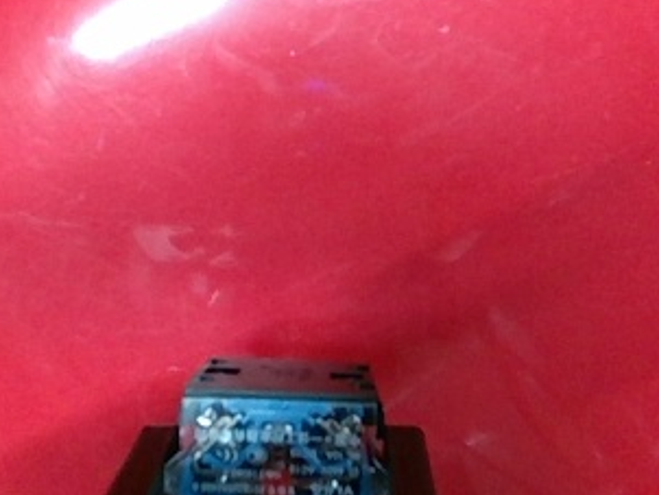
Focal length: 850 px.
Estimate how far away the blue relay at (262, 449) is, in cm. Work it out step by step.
Actual span ≈ 3.3 cm
Edges: (180, 449), (380, 449)
Span in pixels = 380 − 180 = 200 px
Depth = focal length × actual span / span in pixels = 850 × 3.3 / 200 = 14.0 cm
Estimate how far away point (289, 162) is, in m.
0.187
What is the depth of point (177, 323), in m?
0.191
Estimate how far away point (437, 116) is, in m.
0.186
